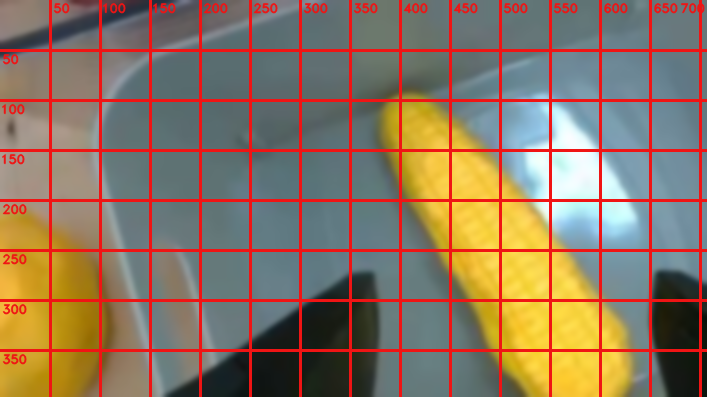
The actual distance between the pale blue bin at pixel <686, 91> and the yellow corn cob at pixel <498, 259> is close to 0.102 metres.
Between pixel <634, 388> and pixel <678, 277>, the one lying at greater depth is pixel <634, 388>.
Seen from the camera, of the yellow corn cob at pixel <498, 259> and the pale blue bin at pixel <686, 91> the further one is the pale blue bin.
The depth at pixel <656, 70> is 0.226 metres.
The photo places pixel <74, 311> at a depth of 0.216 metres.
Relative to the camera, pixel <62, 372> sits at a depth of 0.211 metres.
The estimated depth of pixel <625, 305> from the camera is 0.214 metres.
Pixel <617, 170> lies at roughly 0.223 metres from the camera.
